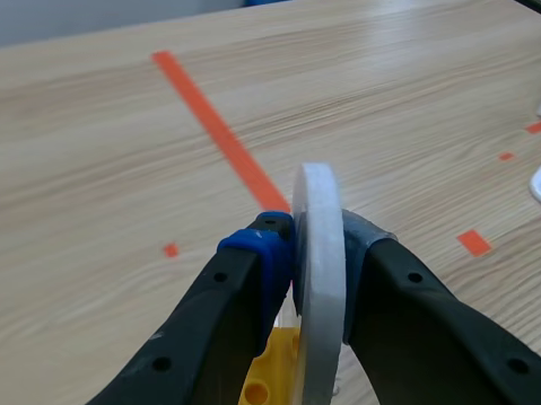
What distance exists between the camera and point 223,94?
0.417 metres

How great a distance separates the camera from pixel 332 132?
39.6 centimetres

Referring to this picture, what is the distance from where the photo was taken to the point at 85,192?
31.9 cm

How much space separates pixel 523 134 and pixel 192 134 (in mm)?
314

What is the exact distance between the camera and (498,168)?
38.8cm

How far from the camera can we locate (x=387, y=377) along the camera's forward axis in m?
0.116

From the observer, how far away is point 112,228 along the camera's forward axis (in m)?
0.299

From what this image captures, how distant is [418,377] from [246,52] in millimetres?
425

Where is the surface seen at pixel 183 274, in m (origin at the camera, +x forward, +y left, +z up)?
(0.281, 0.055, -0.046)

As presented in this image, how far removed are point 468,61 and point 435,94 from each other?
0.313 feet

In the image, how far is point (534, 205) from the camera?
0.360 meters

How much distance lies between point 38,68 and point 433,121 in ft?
1.230

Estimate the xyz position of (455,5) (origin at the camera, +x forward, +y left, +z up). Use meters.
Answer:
(0.623, -0.259, 0.277)

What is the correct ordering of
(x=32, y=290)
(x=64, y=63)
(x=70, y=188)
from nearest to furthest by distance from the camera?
(x=32, y=290)
(x=70, y=188)
(x=64, y=63)

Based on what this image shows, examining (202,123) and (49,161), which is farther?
(202,123)

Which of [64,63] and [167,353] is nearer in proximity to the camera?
[167,353]

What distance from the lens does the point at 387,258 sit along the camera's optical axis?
12.2 cm

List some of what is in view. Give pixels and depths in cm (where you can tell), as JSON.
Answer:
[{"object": "yellow brick", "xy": [265, 387]}, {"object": "disc", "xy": [316, 272], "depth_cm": 11.4}]
